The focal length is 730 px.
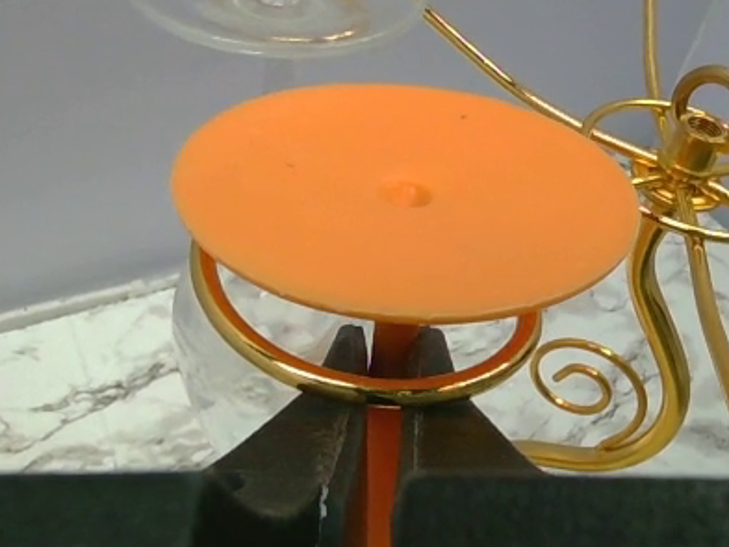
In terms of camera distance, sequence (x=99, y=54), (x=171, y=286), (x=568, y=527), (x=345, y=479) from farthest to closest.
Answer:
(x=171, y=286) > (x=99, y=54) > (x=345, y=479) > (x=568, y=527)

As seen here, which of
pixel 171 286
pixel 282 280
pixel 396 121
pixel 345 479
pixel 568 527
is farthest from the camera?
pixel 171 286

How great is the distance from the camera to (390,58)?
0.538 m

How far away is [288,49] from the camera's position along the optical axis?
158 mm

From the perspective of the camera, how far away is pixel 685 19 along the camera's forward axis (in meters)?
0.676

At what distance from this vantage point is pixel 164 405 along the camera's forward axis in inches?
19.16

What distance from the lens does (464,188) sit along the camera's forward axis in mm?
116

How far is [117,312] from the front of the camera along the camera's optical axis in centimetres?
53.9

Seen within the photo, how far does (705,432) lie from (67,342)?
458 millimetres

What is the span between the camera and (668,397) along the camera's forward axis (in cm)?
21.8

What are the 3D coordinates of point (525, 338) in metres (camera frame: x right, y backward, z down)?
(0.025, -0.109, 0.010)

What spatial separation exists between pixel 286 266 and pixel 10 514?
0.071 m

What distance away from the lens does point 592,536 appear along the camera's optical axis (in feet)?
0.104

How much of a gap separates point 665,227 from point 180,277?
443 mm

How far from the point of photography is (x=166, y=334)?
0.529 metres

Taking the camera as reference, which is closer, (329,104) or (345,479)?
(345,479)

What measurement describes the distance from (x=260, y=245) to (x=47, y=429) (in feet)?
1.358

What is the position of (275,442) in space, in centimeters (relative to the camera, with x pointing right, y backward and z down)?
(-1.1, -9.0, 2.0)

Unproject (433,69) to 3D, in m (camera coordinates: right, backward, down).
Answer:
(0.054, -0.565, -0.160)

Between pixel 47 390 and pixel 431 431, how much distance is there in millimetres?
450

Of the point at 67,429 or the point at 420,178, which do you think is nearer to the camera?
the point at 420,178

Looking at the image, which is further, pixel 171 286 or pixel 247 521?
pixel 171 286

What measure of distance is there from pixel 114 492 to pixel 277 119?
0.342 feet
